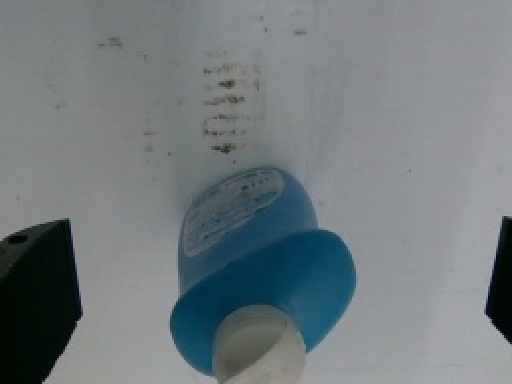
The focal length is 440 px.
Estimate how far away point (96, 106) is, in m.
0.310
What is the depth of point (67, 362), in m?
0.365
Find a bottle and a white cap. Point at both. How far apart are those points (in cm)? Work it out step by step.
Bottle: at (266, 267), depth ≈ 17.4 cm
White cap: at (260, 348), depth ≈ 14.8 cm
Difference across the image ≈ 2.4 cm
Depth difference = 17.4 - 14.8 = 2.6 cm
Total distance = sqrt(difference across the image^2 + depth difference^2) = sqrt(2.4^2 + 2.6^2) = 3.5 cm
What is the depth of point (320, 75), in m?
0.311
